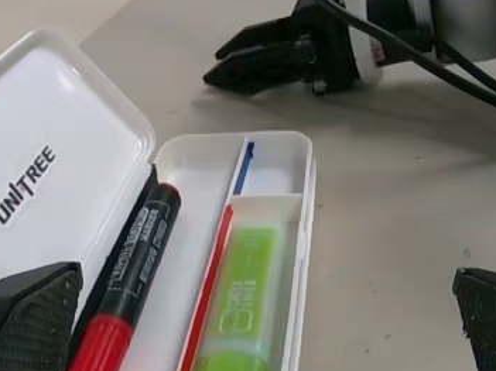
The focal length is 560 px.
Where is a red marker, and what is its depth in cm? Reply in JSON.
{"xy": [126, 293], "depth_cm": 22.8}
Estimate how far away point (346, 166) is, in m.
0.308
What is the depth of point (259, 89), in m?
0.380
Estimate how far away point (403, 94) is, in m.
0.353
